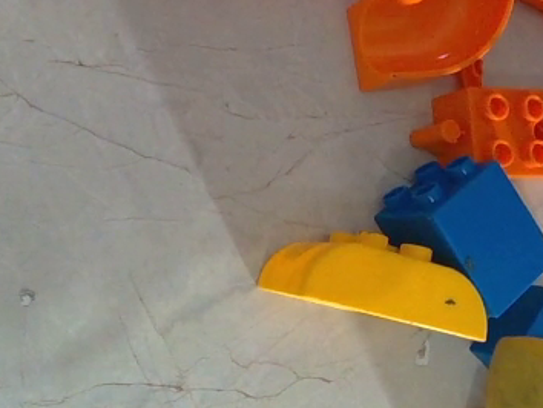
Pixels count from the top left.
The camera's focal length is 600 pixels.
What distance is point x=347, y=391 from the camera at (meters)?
That's 0.212 m.
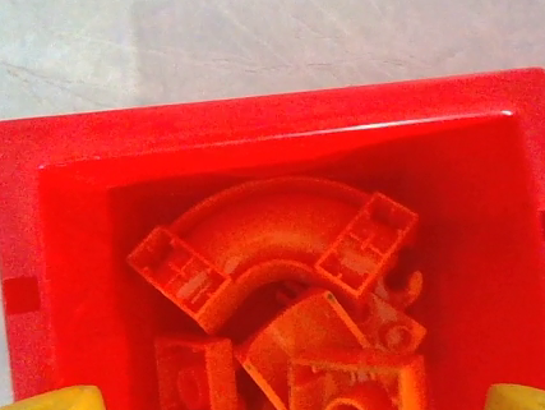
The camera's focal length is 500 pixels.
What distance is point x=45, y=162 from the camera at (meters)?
That's 0.101 m.
